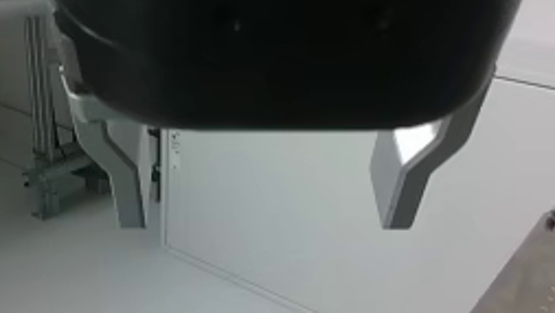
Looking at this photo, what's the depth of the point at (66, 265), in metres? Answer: In camera coordinates, the point at (66, 265) has a depth of 1.77 m.
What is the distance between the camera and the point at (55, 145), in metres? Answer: Measured from the camera, the point at (55, 145) is 1.96 m away.
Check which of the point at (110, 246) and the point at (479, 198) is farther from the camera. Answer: Depth comparison of the point at (110, 246) and the point at (479, 198): the farther is the point at (110, 246).
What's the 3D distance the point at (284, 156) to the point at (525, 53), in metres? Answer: The distance separating the point at (284, 156) and the point at (525, 53) is roughly 0.57 m.
